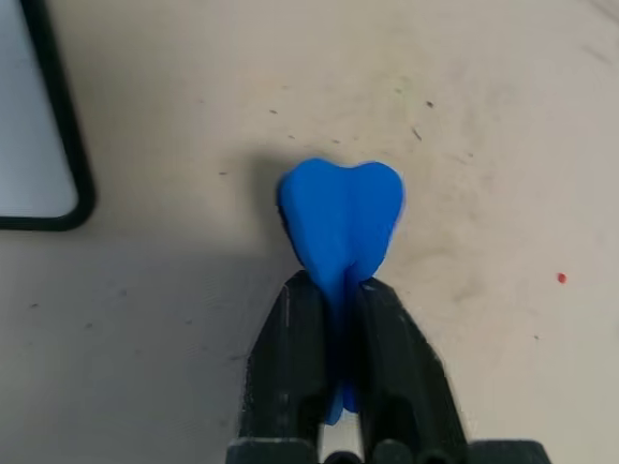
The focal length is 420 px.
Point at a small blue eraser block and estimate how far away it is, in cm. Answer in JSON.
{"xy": [341, 219], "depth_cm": 11.0}
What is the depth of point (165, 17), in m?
0.116
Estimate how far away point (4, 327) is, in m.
0.110
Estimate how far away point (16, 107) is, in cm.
10.8
